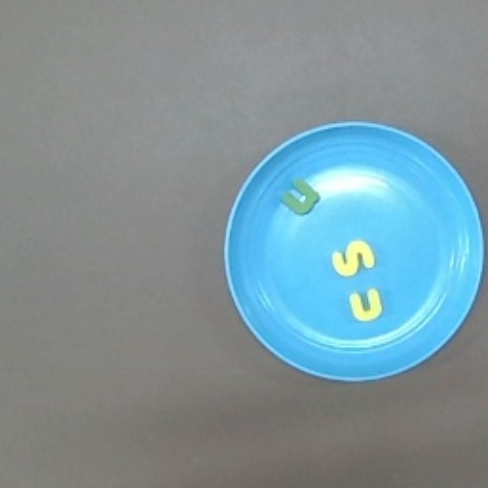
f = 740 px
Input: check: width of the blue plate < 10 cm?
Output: No.
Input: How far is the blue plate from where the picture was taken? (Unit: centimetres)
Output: ~57.7 cm.
